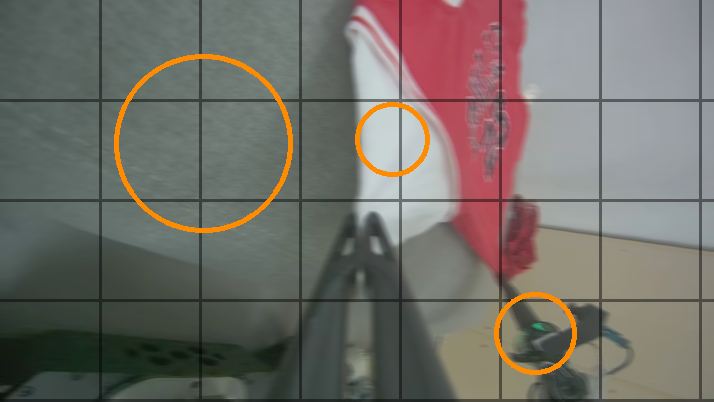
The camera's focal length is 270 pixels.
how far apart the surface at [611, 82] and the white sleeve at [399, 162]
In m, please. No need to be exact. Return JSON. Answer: {"estimate_m": 0.80}
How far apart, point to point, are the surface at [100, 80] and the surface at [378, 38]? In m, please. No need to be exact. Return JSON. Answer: {"estimate_m": 0.12}
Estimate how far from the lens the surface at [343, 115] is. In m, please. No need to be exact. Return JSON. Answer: {"estimate_m": 0.16}
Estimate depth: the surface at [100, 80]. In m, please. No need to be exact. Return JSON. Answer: {"estimate_m": 0.09}
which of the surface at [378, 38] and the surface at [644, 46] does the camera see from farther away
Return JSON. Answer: {"estimate": "surface at [644, 46]"}
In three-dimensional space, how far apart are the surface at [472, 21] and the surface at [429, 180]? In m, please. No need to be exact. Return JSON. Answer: {"estimate_m": 0.18}
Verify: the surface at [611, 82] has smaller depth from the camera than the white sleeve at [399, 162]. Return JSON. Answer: {"estimate": false}
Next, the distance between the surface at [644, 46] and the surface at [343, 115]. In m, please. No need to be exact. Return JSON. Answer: {"estimate_m": 0.77}
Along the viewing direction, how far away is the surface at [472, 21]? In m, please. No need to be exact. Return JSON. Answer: {"estimate_m": 0.24}
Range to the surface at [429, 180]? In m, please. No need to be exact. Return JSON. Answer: {"estimate_m": 0.19}
